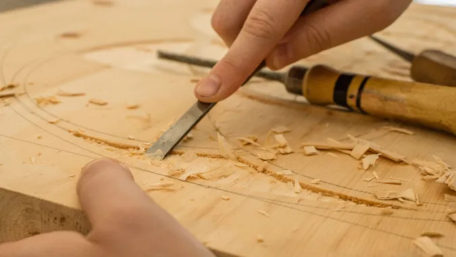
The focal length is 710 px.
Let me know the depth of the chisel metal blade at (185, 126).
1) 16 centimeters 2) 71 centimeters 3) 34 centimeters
3) 34 centimeters
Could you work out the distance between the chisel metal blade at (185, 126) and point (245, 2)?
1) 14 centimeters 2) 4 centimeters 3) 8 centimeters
3) 8 centimeters
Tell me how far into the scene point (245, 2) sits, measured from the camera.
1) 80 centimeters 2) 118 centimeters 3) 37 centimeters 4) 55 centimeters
3) 37 centimeters
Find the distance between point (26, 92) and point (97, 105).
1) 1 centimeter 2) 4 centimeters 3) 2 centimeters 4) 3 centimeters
2) 4 centimeters
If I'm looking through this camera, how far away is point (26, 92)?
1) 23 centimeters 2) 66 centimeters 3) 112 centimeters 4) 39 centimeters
4) 39 centimeters
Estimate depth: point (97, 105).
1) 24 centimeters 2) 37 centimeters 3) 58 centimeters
2) 37 centimeters
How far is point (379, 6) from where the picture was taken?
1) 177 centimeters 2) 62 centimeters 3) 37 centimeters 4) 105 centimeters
3) 37 centimeters
